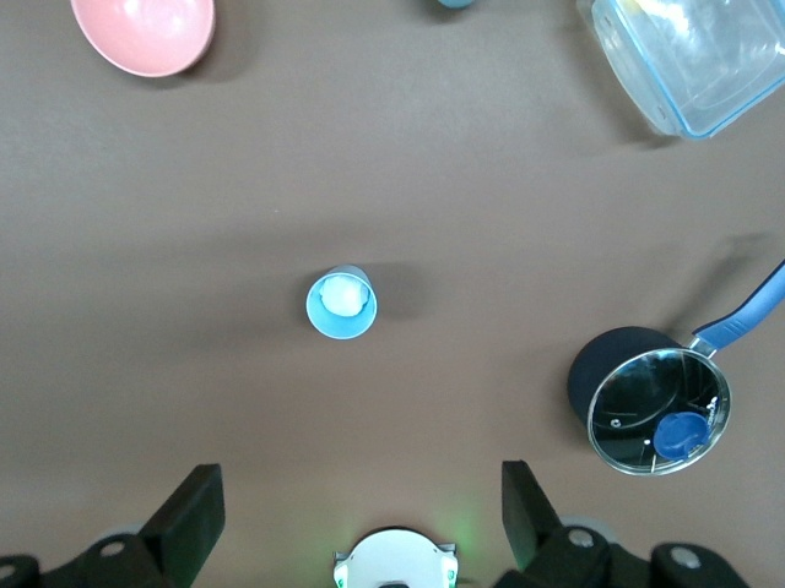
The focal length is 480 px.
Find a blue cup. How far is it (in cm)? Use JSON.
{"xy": [334, 325], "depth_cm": 57.1}
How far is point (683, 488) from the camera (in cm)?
68.8
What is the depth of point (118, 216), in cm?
56.6
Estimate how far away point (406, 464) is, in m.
0.672
